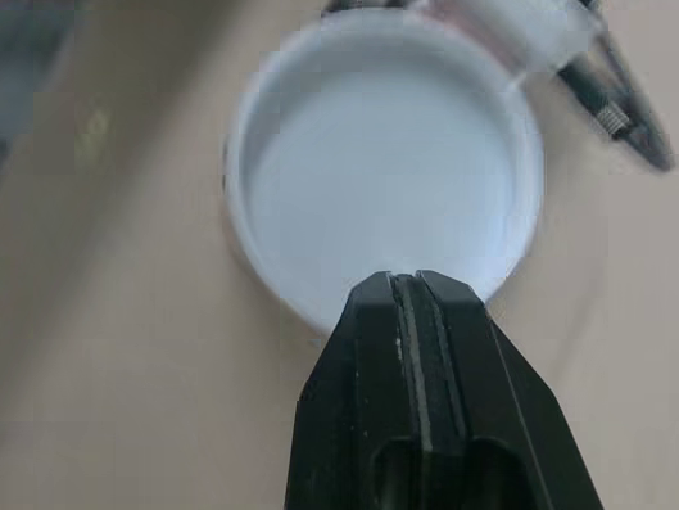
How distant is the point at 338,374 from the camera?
0.07 meters

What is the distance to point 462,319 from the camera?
71 mm

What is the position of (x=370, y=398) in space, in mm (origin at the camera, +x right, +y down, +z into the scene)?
(4, 17, 60)

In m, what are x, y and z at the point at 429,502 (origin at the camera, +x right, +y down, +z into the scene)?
(0.011, 0.029, 0.059)

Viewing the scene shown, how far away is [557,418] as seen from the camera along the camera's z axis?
61mm

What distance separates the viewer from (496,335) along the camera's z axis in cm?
6.9

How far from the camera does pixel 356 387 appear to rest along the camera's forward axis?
0.06 metres

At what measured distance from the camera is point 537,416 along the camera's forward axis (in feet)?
0.20

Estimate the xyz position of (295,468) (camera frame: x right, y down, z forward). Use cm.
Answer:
(-0.5, 2.5, 5.9)

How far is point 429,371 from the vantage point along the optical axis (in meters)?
0.06

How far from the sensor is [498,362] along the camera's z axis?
0.07 metres

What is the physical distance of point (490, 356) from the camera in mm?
66
